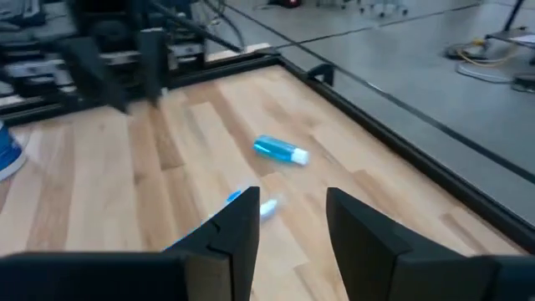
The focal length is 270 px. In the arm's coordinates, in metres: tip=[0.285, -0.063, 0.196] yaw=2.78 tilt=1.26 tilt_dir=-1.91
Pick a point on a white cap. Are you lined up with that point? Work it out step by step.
White cap: at (299, 155)
Where the gripper would land if it went straight down: below the picture
Error right in the picture ≈ 0.029 m
Error up in the picture ≈ 0.258 m
Picture right, in the arm's axes = (cos(yaw), sin(yaw)) = (cos(2.78), sin(2.78)) = (-0.935, 0.354)
Picture up, in the arm's axes = (-sin(yaw), cos(yaw)) = (-0.354, -0.935)
Move = error right × picture right + error up × picture up = 0.029 × (-0.935, 0.354) + 0.258 × (-0.354, -0.935) = (-0.118, -0.231) m
New position = tip + move = (0.285, -0.063) + (-0.118, -0.231) = (0.167, -0.294) m
Distance to move = √((-0.118)² + (-0.231)²) = 0.259 m
Lined up (within 0.02 m)? 0.259 ≥ 0.02, so no
